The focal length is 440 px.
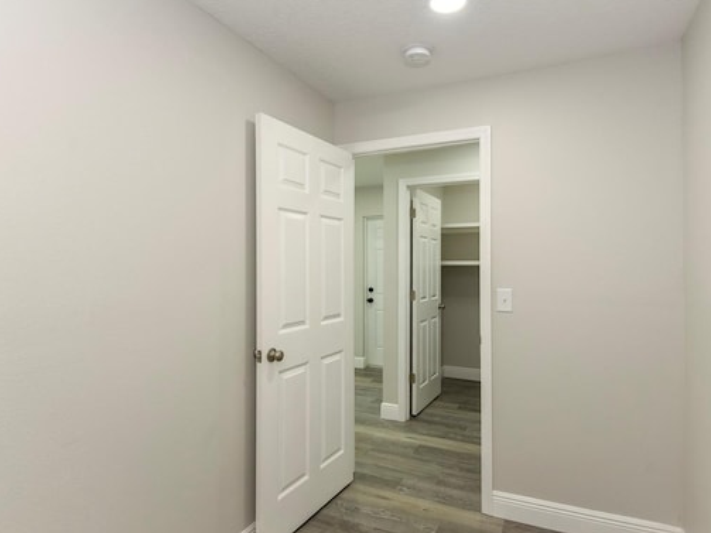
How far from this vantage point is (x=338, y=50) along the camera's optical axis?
86.6 inches

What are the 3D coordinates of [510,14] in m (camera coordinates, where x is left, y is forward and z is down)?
(-0.66, 1.87, -1.06)

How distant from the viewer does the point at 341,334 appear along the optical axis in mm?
2640

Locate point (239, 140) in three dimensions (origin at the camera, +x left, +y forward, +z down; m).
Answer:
(0.54, 2.07, -0.59)

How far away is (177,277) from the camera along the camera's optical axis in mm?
1743

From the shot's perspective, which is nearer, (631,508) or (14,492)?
(14,492)

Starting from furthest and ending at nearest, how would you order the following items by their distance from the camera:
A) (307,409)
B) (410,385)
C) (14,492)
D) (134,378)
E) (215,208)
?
(410,385)
(307,409)
(215,208)
(134,378)
(14,492)

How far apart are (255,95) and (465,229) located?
3508 mm

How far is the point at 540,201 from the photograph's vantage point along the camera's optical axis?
2367mm

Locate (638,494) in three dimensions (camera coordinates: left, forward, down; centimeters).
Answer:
(-139, 216, 112)

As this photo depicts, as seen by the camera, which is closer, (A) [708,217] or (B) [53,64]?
(B) [53,64]

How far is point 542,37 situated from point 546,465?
2.15 meters

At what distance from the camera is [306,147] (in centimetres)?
233

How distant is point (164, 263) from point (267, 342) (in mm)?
619

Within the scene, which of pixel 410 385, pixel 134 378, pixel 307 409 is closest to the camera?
pixel 134 378

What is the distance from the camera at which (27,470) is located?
4.09 ft

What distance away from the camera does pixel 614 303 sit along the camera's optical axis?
7.26 ft

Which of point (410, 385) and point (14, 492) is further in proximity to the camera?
point (410, 385)

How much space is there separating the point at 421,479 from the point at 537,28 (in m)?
2.63

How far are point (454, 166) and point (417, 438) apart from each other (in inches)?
89.5

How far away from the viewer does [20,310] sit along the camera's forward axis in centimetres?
123

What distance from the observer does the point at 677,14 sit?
1862 millimetres

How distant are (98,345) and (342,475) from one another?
5.88ft
